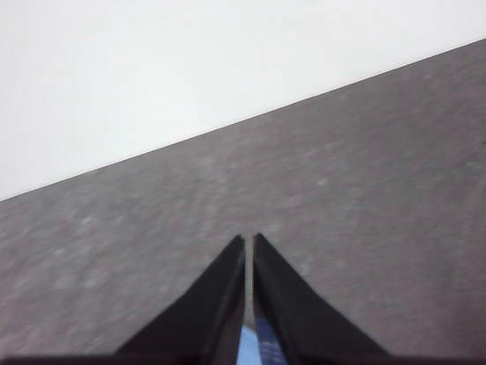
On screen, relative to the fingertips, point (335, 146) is higher.
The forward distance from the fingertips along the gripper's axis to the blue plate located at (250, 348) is 14.6cm.
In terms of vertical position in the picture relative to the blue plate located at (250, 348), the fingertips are further up.
